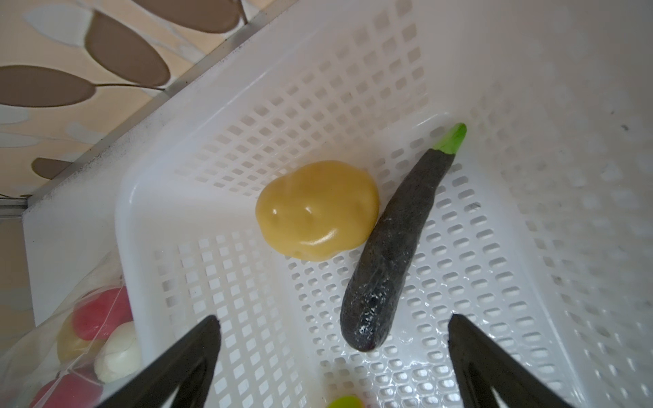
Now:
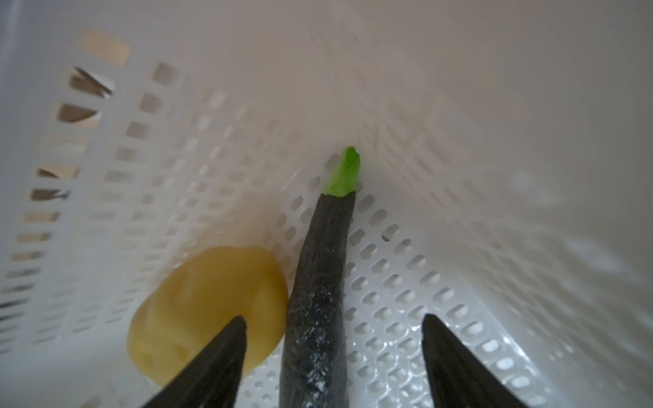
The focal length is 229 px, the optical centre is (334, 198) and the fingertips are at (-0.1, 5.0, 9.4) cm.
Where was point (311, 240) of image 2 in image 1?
[416, 176]
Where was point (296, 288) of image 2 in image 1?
[394, 205]
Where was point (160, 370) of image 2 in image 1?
[285, 228]
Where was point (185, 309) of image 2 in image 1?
[315, 190]
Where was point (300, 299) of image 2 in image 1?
[399, 212]
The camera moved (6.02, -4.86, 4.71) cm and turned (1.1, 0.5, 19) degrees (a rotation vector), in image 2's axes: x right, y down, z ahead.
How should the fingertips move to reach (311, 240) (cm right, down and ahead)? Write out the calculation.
Same point in image 1: (416, 176)
Lens distortion: small
Corrected for the turn = (416, 176) rotated by (-1.1, -0.5, -19) degrees = (403, 155)
Disparity in x = 403 - 311 = 92 px
Pixels from centre = 403 - 334 = 69 px
Depth = (focal length · move right - pixels from centre · move ahead) / disparity = (229 · 6.02 - 69 · 4.71) / 92 = (1378.58 - 324.99) / 92 = 1053.59 / 92 = 11.5 cm
Right of the camera = (x - centre x) · depth / focal length = (311 - 334) · 11.5 / 229 = -1.2 cm
Down from the camera = (y - centre y) · depth / focal length = (240 - 198) · 11.5 / 229 = 2.1 cm
From the fingertips = (right, down, depth) - fingertips = (-1.2, 2.1, 11.5) - (-0.1, 5.0, 9.4) = (-1.1, -2.9, 2.1) cm
Would closing now pinch that exact spot? no
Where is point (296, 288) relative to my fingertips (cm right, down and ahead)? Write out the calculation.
Same point in image 1: (394, 205)
Lens distortion: small
Corrected for the turn = (394, 205) rotated by (-1.1, -0.5, -19) degrees = (392, 190)
Disparity in y = 190 - 288 = -98 px
Pixels from centre = 190 - 198 = -8 px
Depth = (focal length · move down - pixels from centre · move ahead) / disparity = (229 · (-4.86) - (-8) · 4.71) / (-98) = (-1112.94 - (-37.68)) / (-98) = -1075.26 / (-98) = 11.0 cm
Right of the camera ≈ -1.8 cm
Down from the camera ≈ 4.0 cm
From the fingertips = (right, down, depth) - fingertips = (-1.8, 4.0, 11.0) - (-0.1, 5.0, 9.4) = (-1.7, -1.0, 1.6) cm
Would closing now pinch that exact spot? no
